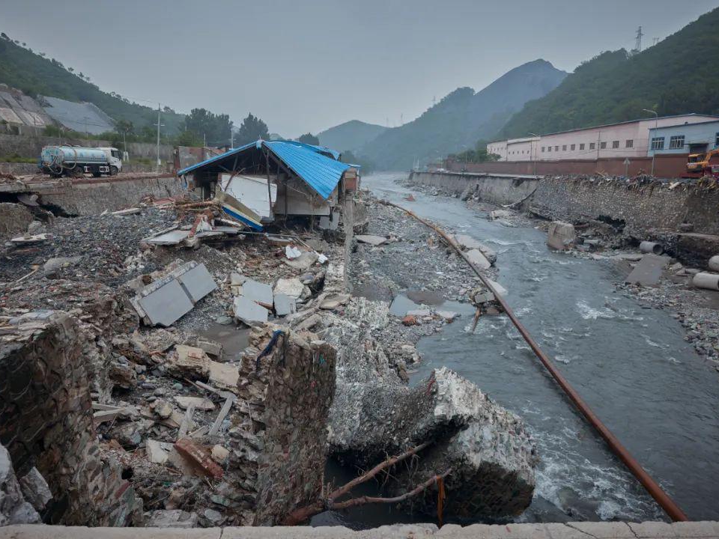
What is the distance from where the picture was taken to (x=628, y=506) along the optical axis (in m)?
5.20

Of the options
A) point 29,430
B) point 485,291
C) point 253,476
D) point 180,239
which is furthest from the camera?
point 485,291

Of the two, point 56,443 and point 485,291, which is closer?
point 56,443

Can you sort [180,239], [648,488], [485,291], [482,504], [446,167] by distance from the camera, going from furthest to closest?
[446,167] → [485,291] → [180,239] → [648,488] → [482,504]

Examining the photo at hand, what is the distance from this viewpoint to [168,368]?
5.51 meters

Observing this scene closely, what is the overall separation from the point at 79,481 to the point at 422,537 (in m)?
2.11

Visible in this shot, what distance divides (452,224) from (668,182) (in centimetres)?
1057

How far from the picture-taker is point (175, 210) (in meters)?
11.7

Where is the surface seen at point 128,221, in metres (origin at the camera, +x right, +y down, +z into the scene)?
(-5.99, -1.23, 10.49)

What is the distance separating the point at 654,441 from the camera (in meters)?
6.51

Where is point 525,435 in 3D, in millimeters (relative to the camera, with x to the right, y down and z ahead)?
(2120, 2124, 5307)

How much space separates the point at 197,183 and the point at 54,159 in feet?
34.8

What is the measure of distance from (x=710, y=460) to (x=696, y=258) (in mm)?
10913

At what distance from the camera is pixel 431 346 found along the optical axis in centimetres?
914

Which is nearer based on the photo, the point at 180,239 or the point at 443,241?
the point at 180,239

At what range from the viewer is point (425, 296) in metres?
12.0

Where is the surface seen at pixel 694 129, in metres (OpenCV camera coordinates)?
(21.75, -9.08, 27.19)

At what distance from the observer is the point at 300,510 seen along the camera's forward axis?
12.1 ft

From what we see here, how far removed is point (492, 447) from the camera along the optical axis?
13.8ft

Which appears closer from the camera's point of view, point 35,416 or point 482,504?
point 35,416

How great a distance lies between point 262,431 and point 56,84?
230ft

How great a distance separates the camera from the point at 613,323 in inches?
419

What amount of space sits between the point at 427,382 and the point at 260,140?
9.22 metres
